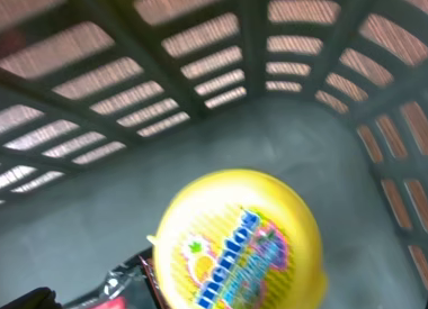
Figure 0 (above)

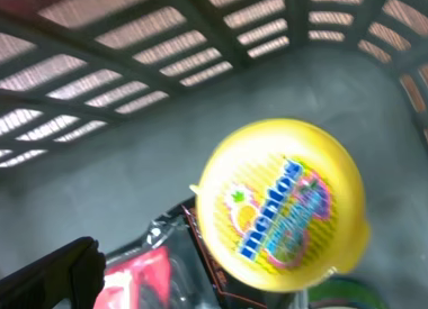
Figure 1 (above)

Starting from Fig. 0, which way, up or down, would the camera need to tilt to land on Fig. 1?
down

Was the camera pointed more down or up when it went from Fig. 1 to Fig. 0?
up

